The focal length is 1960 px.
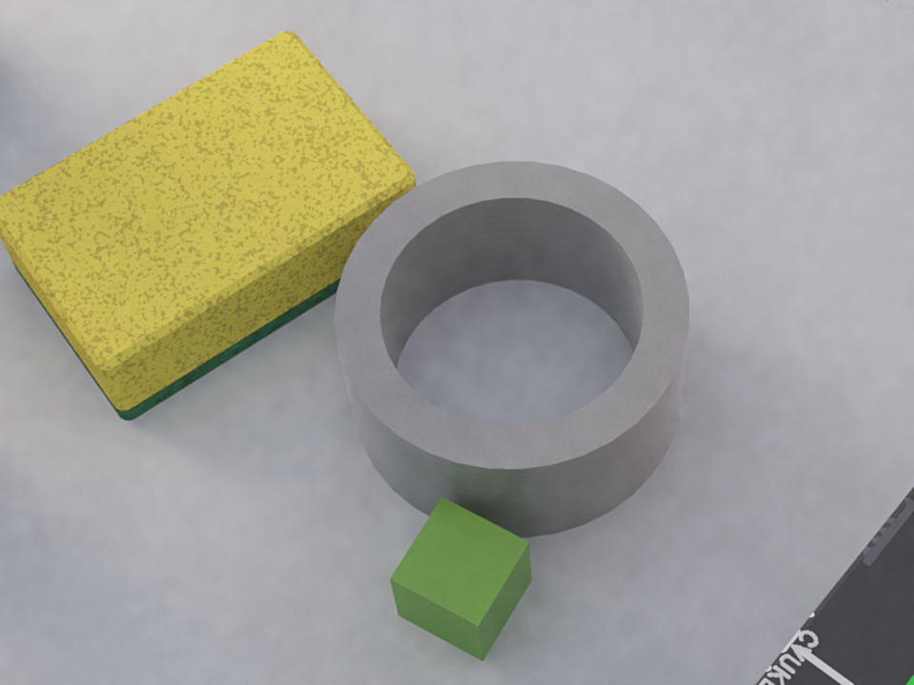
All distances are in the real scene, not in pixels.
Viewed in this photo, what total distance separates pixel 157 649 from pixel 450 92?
213mm

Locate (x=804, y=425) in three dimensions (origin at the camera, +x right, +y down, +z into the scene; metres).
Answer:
(0.105, 0.025, 0.592)

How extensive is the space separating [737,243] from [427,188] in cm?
10.7

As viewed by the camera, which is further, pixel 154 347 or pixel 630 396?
pixel 154 347

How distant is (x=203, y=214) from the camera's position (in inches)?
23.52

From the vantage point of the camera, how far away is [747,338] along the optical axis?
607 millimetres

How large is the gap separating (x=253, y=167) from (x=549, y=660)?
0.579ft

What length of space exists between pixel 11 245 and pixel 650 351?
199mm

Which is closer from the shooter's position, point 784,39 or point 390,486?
point 390,486

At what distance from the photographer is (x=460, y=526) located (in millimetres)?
551

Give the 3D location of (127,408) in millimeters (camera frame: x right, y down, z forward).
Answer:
(-101, 20, 598)

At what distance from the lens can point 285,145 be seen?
0.608 m

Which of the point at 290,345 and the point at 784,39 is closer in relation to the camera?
the point at 290,345

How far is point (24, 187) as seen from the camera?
0.606 m

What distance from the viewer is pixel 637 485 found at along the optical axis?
1.908 feet

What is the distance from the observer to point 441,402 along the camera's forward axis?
0.603 m

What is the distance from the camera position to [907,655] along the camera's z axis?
0.282 metres

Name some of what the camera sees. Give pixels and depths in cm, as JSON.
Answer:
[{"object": "block", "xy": [462, 578], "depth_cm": 54.3}, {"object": "sponge", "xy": [202, 222], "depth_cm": 59.6}]
